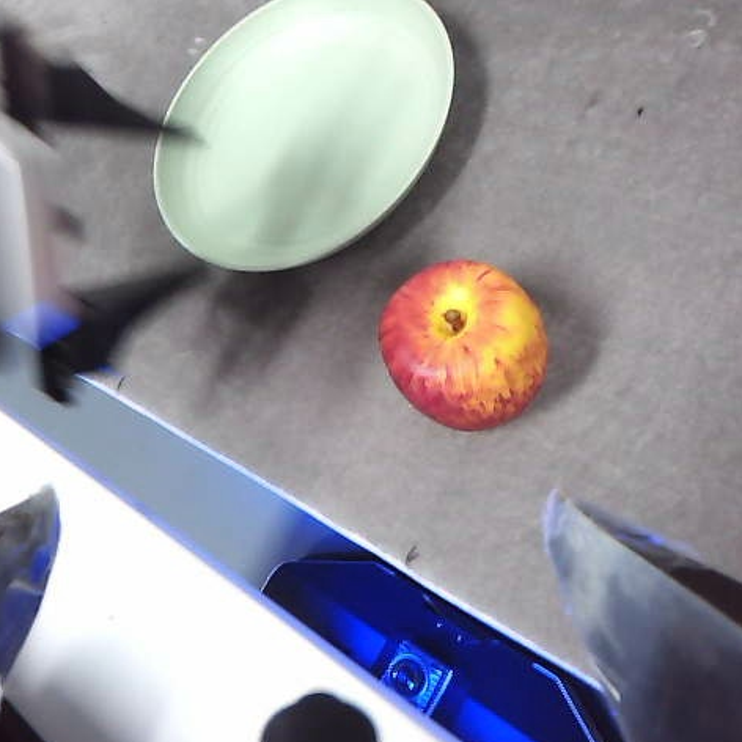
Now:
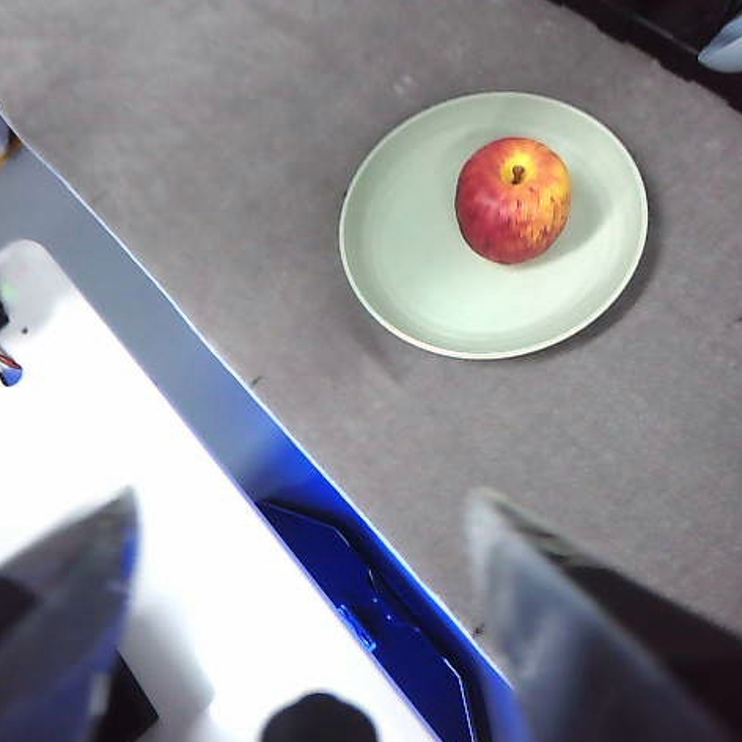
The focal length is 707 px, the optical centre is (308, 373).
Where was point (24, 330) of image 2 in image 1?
out of view
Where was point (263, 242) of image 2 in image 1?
[99, 246]
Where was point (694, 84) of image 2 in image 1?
out of view
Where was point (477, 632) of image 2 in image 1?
[410, 560]
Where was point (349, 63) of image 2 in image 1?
[143, 51]
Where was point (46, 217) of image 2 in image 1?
hidden
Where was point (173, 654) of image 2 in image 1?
[94, 712]
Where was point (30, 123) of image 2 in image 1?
out of view
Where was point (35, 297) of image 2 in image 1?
out of view
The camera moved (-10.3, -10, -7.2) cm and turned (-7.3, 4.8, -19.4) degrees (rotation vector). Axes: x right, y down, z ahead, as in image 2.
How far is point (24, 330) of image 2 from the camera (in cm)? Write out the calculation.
Match in image 1: out of view, so can't triangulate
Estimated depth ≈ 56.3 cm
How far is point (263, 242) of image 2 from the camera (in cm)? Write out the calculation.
Match in image 1: (99, 246)
Lens distortion: small
Without the rotation = (99, 246) rotated by (7.3, -4.8, 19.4) degrees = (99, 69)
Parallax in y = 69 - 242 = -173 px
Pixels from centre = 69 - 373 = -304 px
Depth = (focal length * move down - pixels from centre * move ahead) / parallax = (707 * (-10) - (-304) * (-7.2)) / (-173) = (-7070 - 2188.8) / (-173) = -9258.8 / (-173) = 53.5 cm
